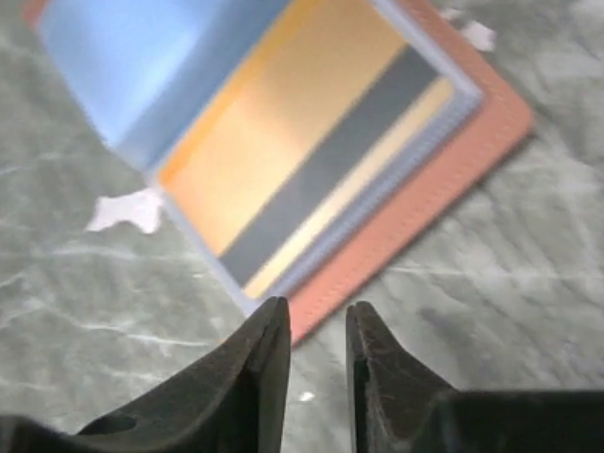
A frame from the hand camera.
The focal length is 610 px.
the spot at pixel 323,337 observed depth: 7.3 in
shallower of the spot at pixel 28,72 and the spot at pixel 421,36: the spot at pixel 421,36
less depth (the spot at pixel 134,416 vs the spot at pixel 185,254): the spot at pixel 134,416
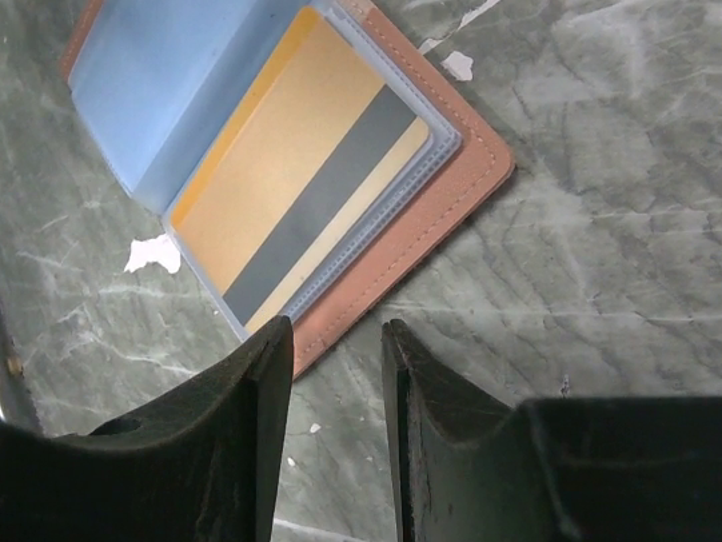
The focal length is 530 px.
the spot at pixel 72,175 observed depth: 8.7 in
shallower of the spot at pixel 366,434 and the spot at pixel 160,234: the spot at pixel 366,434
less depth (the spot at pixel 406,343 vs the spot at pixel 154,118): the spot at pixel 406,343
